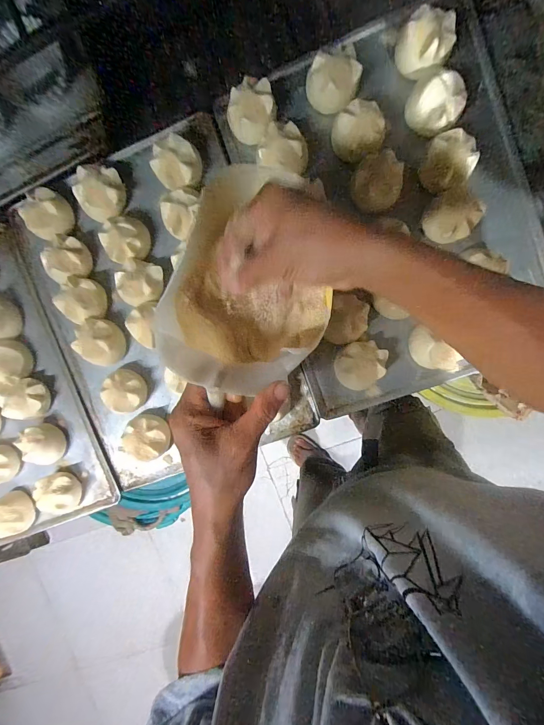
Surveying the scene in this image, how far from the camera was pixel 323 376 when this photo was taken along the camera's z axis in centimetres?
46.2

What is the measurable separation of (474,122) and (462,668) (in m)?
0.571

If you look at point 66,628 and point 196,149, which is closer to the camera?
point 196,149

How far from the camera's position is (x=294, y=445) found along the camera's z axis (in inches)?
50.04

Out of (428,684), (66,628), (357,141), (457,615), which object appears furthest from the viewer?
(66,628)

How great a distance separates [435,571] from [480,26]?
61.9 centimetres

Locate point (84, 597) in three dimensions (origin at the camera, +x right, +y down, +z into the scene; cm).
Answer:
(-101.4, 128.5, 170.2)

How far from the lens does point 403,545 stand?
0.833 feet

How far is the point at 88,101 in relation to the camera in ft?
1.606

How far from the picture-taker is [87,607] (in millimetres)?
1701

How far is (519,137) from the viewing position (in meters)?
0.438

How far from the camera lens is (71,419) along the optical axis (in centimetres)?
52.0

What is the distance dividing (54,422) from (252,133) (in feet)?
1.623

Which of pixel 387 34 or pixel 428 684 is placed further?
pixel 387 34

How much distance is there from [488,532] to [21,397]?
1.882ft

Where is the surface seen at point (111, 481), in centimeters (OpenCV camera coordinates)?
(-24.8, 18.8, 50.4)

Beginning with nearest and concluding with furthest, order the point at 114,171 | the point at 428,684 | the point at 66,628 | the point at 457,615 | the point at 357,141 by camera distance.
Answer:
1. the point at 428,684
2. the point at 457,615
3. the point at 357,141
4. the point at 114,171
5. the point at 66,628

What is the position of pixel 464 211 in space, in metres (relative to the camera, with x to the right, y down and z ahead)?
(0.227, -0.174, 0.407)

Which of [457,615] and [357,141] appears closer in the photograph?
[457,615]

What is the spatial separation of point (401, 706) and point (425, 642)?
0.114ft

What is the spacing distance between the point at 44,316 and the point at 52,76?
31.0 centimetres

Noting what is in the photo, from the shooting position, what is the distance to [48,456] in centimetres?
49.1

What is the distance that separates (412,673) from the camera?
169 mm
